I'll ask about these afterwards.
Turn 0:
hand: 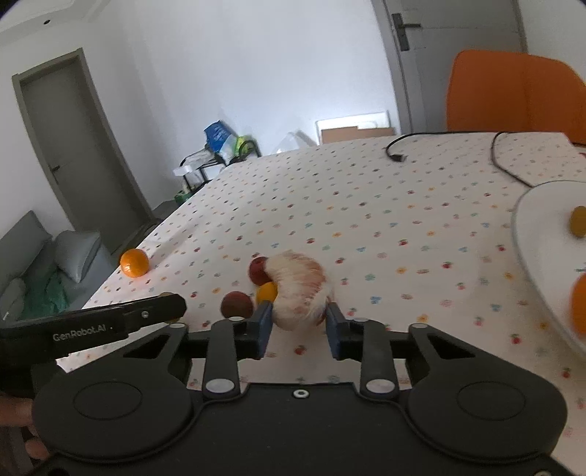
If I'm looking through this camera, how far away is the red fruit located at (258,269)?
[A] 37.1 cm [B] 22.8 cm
[B]

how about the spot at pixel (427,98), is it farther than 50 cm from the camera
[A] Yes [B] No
[A]

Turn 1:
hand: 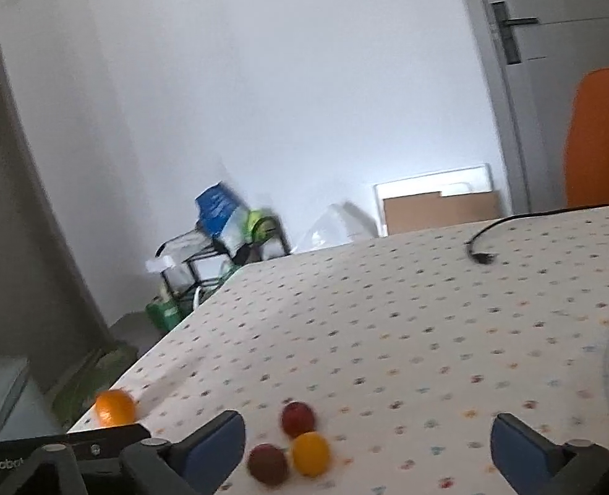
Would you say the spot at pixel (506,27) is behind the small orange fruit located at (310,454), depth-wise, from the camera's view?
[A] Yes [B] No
[A]

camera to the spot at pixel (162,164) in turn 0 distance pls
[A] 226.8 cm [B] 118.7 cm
[A]

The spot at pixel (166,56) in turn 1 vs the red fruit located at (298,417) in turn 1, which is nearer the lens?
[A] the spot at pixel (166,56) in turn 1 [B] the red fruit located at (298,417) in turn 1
[B]

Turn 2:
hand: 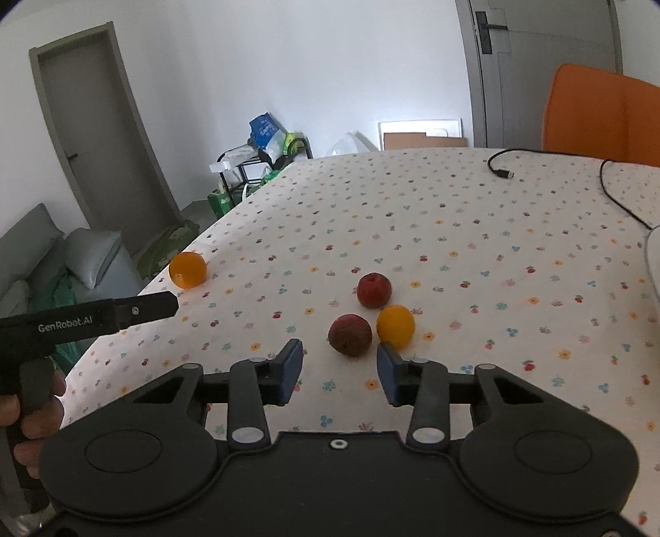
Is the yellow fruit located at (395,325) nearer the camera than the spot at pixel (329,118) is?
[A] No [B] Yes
[B]

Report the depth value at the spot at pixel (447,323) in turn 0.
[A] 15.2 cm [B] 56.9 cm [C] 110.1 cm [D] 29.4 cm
[A]

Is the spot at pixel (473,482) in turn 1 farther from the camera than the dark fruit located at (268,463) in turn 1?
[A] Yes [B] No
[B]

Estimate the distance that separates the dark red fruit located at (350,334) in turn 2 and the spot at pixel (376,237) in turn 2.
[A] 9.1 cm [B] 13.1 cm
[B]

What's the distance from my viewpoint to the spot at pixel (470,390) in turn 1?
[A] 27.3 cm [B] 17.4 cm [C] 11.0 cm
[A]

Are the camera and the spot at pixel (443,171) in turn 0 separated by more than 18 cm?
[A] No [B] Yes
[B]

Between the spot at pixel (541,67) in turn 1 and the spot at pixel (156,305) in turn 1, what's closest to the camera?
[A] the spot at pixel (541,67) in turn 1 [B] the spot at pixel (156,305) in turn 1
[A]

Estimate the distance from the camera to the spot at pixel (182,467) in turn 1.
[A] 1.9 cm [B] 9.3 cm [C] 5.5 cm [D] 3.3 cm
[B]

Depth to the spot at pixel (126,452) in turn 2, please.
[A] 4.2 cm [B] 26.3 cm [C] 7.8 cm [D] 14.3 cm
[A]

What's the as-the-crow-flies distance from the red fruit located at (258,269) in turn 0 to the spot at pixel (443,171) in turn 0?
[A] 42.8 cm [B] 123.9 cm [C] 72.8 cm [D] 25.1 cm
[D]

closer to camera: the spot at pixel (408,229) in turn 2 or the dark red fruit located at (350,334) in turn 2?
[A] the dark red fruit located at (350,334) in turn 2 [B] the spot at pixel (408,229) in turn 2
[A]

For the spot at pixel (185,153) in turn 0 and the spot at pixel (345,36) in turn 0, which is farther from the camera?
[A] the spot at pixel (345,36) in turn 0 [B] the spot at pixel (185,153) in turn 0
[B]

